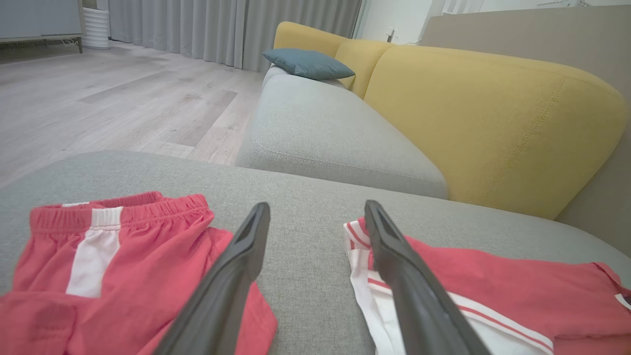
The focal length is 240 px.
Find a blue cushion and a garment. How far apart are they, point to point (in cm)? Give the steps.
Blue cushion: pixel (308, 63), depth: about 147.9 cm
Garment: pixel (517, 296), depth: about 20.8 cm
Gap in the image plane: about 89.2 cm
Depth gap = 147.9 - 20.8 = 127.1 cm
Distance = sqrt(gap in the image plane^2 + depth gap^2) = sqrt(89.2^2 + 127.1^2) = 155.3 cm
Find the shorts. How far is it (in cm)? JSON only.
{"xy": [123, 256], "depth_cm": 15.8}
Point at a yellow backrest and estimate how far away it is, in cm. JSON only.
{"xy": [493, 113], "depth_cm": 59.4}
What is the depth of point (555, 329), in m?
0.19
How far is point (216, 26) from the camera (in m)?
2.98
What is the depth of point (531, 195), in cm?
58.7
